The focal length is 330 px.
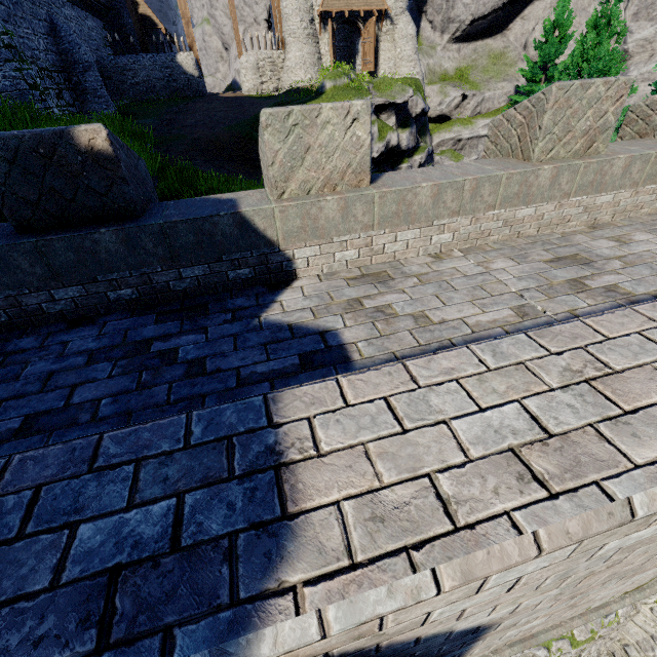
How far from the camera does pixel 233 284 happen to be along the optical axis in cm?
456

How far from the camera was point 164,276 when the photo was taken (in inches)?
167

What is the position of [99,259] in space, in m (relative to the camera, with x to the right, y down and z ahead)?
(-2.74, -0.83, 3.92)

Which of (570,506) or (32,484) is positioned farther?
(32,484)

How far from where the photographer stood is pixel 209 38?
208ft

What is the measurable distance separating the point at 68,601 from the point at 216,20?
80910mm

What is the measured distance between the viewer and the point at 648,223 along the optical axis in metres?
5.51

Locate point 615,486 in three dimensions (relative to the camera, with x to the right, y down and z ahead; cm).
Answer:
(104, 57, 119)

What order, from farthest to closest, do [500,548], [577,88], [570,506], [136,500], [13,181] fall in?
[577,88] → [13,181] → [136,500] → [570,506] → [500,548]

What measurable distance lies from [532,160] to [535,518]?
18.3 feet

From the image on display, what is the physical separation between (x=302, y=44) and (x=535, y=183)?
31.3 metres

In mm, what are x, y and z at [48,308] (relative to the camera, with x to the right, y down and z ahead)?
(-3486, -249, 4094)

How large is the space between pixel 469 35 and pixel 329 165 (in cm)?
4257

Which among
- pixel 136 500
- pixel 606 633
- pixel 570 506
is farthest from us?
pixel 606 633

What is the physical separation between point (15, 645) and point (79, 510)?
373 mm

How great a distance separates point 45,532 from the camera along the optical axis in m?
1.19

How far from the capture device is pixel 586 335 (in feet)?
6.09

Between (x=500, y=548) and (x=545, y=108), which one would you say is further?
(x=545, y=108)

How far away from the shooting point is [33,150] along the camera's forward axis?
11.2 ft

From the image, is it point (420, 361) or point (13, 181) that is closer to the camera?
point (420, 361)

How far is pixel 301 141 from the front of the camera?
4008 millimetres

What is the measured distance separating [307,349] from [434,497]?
2391 mm

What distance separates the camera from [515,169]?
474 cm
